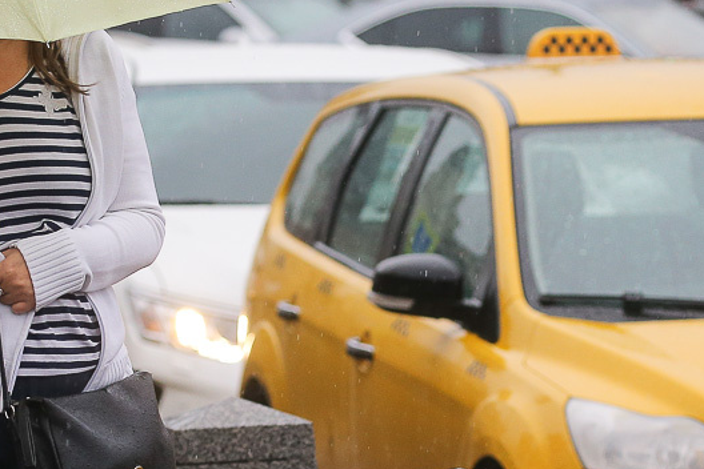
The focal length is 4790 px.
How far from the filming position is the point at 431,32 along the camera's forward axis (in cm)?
3386

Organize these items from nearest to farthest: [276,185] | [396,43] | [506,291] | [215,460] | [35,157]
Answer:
[35,157], [215,460], [506,291], [276,185], [396,43]

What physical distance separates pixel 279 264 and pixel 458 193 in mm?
1791

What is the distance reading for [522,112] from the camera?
41.2 feet

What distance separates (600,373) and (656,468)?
485 millimetres

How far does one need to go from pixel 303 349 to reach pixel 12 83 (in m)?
5.92

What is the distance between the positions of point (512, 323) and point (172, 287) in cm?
490

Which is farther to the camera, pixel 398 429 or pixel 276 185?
pixel 276 185

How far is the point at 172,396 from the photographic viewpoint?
15.7 m

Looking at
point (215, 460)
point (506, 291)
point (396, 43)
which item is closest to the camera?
point (215, 460)

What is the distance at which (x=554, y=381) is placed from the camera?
35.4 feet

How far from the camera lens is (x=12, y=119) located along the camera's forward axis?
757 centimetres

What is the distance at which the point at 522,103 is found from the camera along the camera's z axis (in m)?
12.7

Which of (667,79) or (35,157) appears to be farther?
(667,79)

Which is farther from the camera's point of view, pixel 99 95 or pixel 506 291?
pixel 506 291

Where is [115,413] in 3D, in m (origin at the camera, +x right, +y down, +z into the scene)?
(-0.37, 0.28, 7.54)

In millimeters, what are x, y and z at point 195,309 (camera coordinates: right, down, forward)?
(-524, 252, 16024)

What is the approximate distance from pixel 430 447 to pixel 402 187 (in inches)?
67.4

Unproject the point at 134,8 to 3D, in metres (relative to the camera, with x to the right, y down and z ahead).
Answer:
(-0.33, -0.34, 7.26)

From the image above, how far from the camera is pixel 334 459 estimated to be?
42.8 ft

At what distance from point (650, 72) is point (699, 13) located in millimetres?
28165

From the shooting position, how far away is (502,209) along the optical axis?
11986mm

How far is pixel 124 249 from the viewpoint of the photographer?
766 cm
